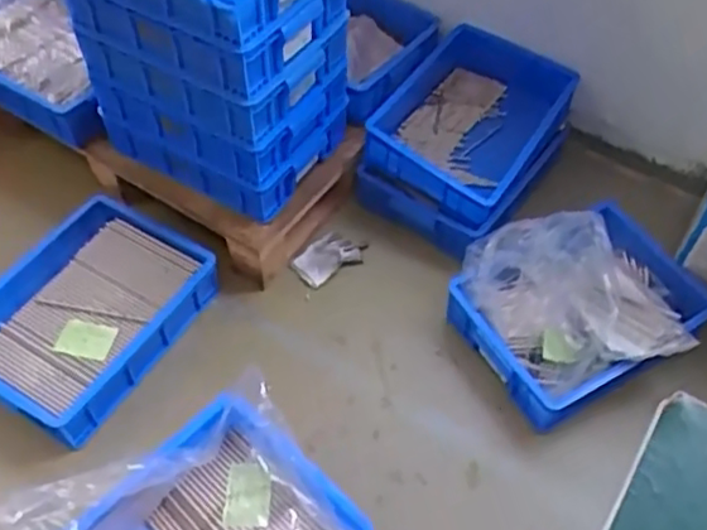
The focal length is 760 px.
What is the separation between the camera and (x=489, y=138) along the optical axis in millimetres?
1544

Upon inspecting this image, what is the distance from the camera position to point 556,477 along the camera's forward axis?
4.215ft

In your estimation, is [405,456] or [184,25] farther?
[405,456]

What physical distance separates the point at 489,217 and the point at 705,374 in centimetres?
48.3

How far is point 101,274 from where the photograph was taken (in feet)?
4.729

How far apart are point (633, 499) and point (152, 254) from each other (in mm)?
1128

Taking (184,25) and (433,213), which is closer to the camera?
(184,25)

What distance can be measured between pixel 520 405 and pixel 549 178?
1.636 ft

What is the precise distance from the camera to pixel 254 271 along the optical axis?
1.513m

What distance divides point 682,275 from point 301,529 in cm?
84.2

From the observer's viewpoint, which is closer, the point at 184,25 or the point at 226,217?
the point at 184,25

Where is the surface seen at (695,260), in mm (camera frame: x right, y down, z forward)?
(613, -8, 1354)

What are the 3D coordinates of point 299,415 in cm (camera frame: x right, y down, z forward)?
(-9.5, 26.7, 136.8)

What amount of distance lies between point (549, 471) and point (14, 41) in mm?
1344

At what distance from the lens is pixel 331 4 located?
1198 mm

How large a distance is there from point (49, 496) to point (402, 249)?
0.800 metres

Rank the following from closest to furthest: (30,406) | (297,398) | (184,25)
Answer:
(184,25), (30,406), (297,398)

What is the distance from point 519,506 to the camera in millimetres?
1271

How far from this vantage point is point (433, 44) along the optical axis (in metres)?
1.521

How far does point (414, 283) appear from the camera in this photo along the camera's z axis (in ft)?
4.934

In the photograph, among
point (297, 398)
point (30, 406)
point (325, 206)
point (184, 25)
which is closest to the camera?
point (184, 25)

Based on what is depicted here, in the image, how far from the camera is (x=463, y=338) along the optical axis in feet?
4.578

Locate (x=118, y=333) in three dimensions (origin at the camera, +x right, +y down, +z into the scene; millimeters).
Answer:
(-420, 122, 1370)
